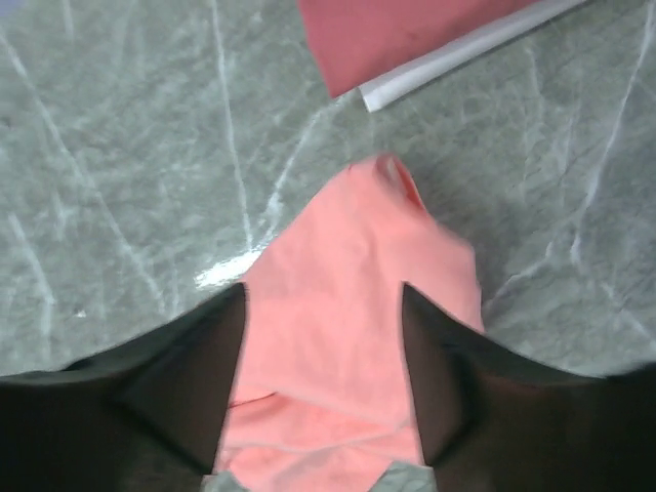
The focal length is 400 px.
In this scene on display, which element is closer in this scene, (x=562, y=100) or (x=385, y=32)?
(x=385, y=32)

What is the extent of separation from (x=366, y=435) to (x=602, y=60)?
0.926 ft

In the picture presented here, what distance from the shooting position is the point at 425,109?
28.0cm

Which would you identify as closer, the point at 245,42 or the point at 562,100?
the point at 562,100

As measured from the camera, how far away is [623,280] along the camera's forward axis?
257mm

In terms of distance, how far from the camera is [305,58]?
0.983 feet

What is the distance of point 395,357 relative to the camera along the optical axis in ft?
0.84

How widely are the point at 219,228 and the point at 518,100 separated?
0.794 ft

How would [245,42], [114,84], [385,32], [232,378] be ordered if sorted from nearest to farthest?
[232,378]
[385,32]
[245,42]
[114,84]

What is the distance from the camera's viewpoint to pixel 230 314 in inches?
5.05

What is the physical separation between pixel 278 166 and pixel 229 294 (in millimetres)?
199

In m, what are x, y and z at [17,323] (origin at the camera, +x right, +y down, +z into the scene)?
(-0.331, 0.083, 0.414)

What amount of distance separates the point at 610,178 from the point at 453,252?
11.2cm

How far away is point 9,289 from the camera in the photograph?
412 millimetres

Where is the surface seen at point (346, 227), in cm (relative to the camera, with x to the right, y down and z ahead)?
(0.7, -1.1, 26.9)

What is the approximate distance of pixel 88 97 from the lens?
359 mm

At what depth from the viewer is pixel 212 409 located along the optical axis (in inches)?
4.38
